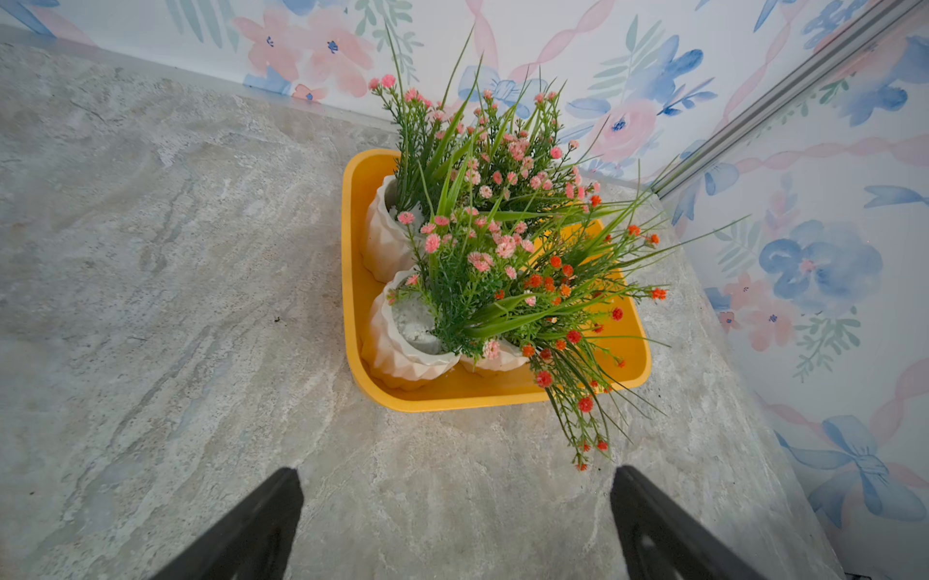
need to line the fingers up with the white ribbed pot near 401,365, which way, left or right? Left
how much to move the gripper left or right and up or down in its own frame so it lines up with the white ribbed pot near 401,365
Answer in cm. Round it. 4 centimetres left / 8 centimetres down
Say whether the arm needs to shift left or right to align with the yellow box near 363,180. Left
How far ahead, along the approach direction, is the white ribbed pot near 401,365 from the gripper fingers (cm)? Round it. 14 centimetres
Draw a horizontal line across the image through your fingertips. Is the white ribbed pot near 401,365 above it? Yes
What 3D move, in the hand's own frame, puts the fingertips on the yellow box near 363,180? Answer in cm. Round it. 9 centimetres left / 4 centimetres up / 27 centimetres forward
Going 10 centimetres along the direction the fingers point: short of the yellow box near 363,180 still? Yes
